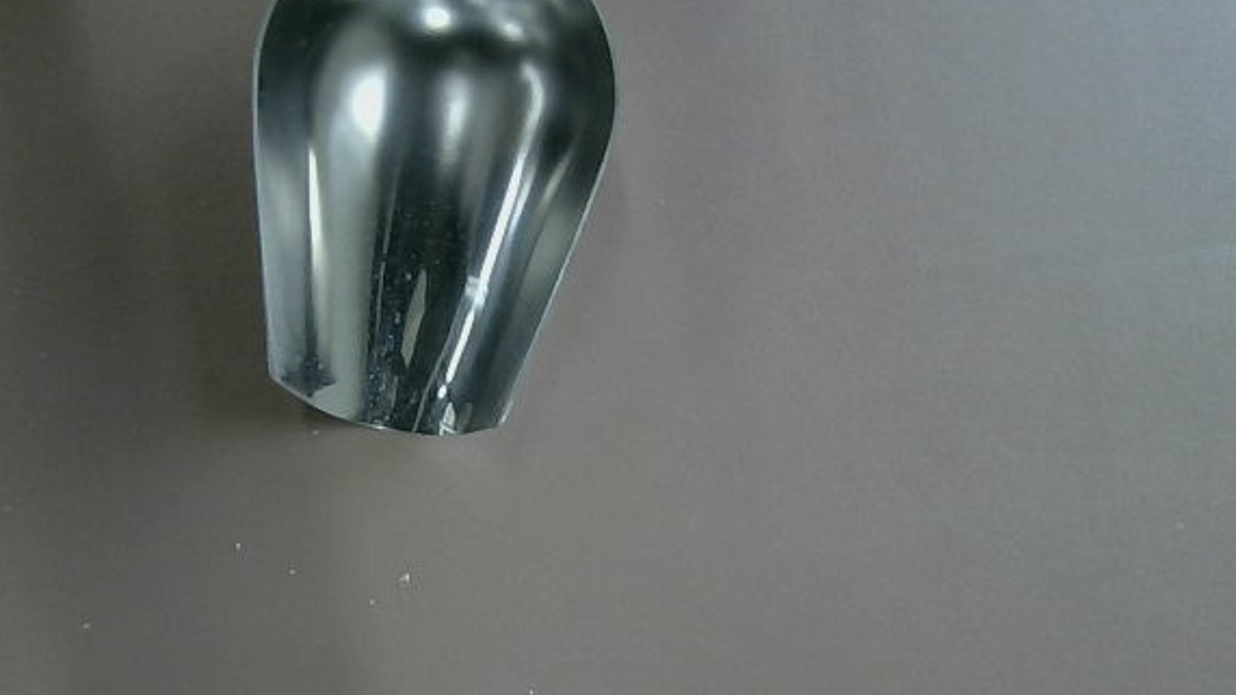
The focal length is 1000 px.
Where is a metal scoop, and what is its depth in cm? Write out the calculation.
Location: (436, 79)
Edge pixels: (256, 151), (605, 151)
Span in pixels = 605 - 256 = 349 px
Actual span: about 9.4 cm
Depth = focal length * actual span / span in pixels = 1000 * 9.4 / 349 = 26.9 cm
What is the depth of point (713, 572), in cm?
31.9
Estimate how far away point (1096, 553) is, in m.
0.321
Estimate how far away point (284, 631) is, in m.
0.318
